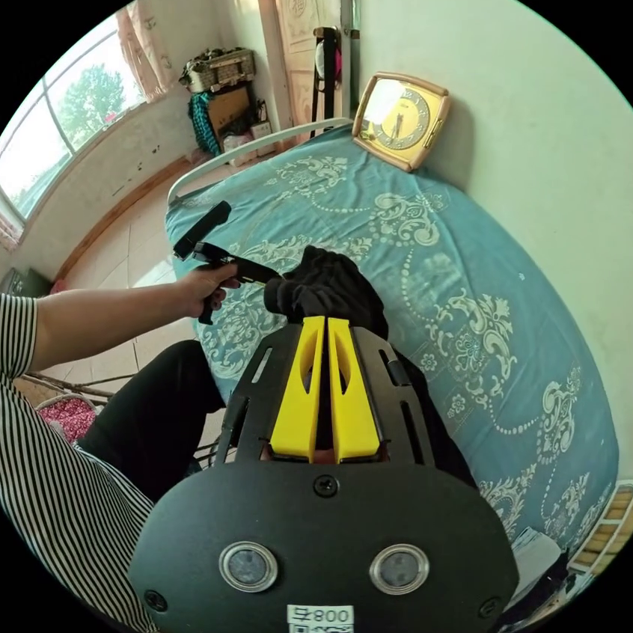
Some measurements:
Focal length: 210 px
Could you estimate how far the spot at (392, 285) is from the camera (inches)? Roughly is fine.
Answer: 19
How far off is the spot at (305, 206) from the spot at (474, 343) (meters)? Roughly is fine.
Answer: 0.60
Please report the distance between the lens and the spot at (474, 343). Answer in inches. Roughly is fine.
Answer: 16
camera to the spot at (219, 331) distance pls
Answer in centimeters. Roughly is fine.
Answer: 44
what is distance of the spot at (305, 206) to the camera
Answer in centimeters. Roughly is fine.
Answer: 60
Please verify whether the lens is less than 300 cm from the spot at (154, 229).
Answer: yes
